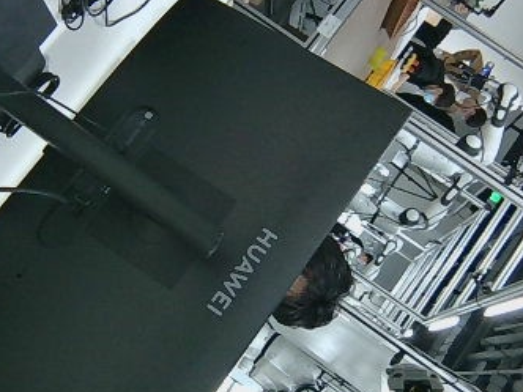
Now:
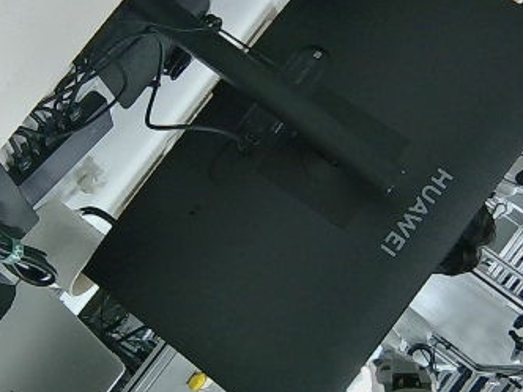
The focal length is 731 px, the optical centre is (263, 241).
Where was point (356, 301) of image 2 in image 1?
[183, 362]
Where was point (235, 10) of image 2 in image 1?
[75, 67]
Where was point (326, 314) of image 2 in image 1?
[153, 376]
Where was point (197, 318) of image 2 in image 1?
[22, 385]
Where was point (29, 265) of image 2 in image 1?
out of view
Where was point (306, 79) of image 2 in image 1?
[136, 140]
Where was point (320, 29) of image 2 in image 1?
[151, 90]
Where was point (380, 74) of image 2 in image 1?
[209, 136]
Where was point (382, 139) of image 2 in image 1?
[209, 199]
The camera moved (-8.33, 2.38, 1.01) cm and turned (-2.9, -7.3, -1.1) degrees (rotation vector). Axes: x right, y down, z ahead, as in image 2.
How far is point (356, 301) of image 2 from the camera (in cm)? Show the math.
In image 1: (183, 362)
Lens distortion: small
With the camera's turn undone = (183, 362) rotated by (2.9, 7.3, 1.1) degrees = (275, 323)
Shift in x = 275 - 356 = -81 px
Pixels from centre = 275 - 263 = 12 px
Depth = (focal length · move right - pixels from centre · move ahead) / shift = (731 · (-8.33) - 12 · 1.01) / (-81) = (-6089.23 - 12.12) / (-81) = -6101.35 / (-81) = 75.3 cm
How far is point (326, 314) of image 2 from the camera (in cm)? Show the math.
In image 1: (153, 376)
Lens distortion: small
With the camera's turn undone = (153, 376) rotated by (2.9, 7.3, 1.1) degrees = (245, 336)
Shift in x = 245 - 326 = -81 px
Pixels from centre = 245 - 263 = -18 px
Depth = (focal length · move right - pixels from centre · move ahead) / shift = (731 · (-8.33) - (-18) · 1.01) / (-81) = (-6089.23 - (-18.18)) / (-81) = -6071.05 / (-81) = 75.0 cm
